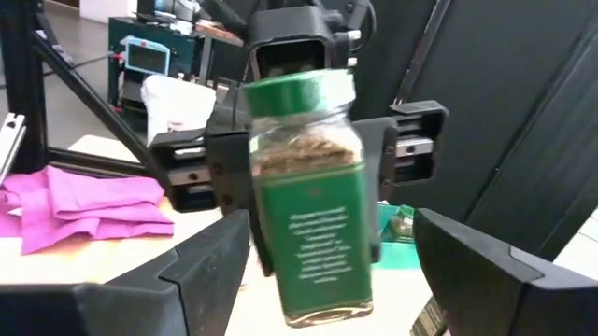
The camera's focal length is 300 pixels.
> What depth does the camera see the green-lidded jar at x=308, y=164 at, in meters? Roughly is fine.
Approximately 0.11 m.
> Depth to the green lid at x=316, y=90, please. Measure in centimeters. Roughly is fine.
I'd estimate 11 cm.
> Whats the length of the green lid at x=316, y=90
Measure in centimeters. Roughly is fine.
About 4 cm.
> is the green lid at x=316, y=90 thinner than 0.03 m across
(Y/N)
Y.
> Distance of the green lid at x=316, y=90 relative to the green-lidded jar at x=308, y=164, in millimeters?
It comes to 27 mm.
